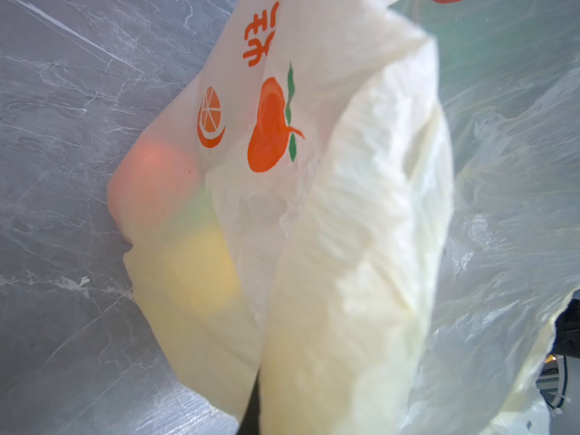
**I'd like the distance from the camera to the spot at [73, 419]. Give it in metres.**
0.182 metres.

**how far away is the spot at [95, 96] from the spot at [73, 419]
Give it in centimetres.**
26.7 centimetres.

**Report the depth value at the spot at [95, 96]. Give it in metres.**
0.237 metres.

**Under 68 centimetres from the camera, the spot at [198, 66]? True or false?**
True.

